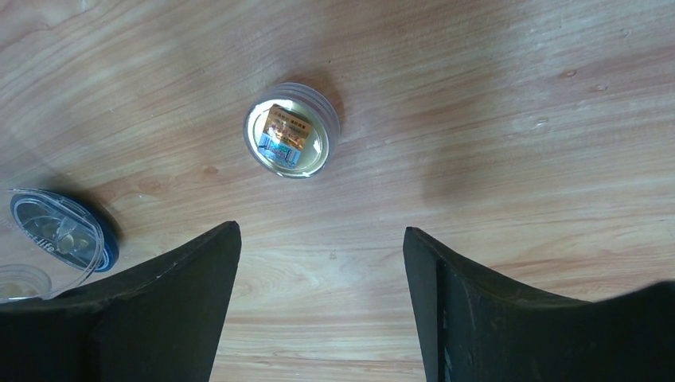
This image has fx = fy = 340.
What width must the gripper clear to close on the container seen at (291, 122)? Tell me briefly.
roughly 3.8 centimeters
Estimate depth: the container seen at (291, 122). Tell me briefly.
It's roughly 13.6 centimeters from the lens.
